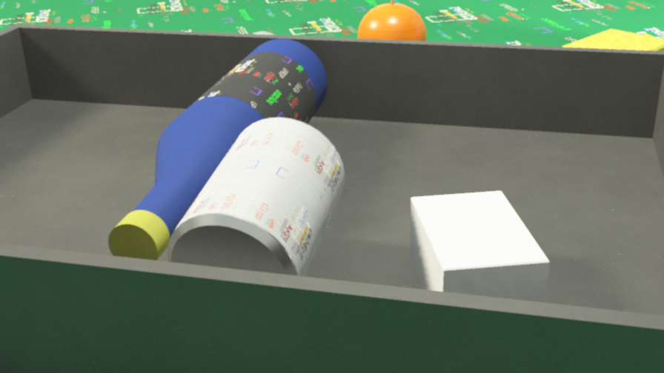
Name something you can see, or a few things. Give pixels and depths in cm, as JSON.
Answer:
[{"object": "box", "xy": [476, 247], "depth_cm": 44.6}, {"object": "can", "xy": [264, 202], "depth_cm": 43.5}, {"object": "bottle", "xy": [211, 134], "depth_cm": 53.8}]

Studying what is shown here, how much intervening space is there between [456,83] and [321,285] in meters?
0.387

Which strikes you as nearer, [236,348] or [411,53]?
[236,348]

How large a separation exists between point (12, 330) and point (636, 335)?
293 millimetres

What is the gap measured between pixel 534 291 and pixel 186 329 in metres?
0.184

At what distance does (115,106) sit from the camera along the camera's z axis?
79.3 centimetres

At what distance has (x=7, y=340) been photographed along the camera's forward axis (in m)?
0.415

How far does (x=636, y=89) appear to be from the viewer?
67.4cm

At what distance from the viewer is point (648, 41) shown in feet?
2.758

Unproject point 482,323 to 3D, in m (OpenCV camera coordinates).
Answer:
(0.063, 0.057, 0.345)

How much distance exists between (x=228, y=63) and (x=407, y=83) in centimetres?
16.4

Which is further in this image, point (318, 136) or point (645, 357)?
point (318, 136)

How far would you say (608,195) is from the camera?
0.595 metres

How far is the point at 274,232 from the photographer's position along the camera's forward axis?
425mm

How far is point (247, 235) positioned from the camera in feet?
1.380

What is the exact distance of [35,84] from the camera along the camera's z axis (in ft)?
2.657

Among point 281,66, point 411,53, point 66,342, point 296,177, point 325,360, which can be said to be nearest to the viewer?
point 325,360

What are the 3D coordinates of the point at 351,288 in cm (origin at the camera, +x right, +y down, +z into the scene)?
(0.9, 4.4, 35.9)
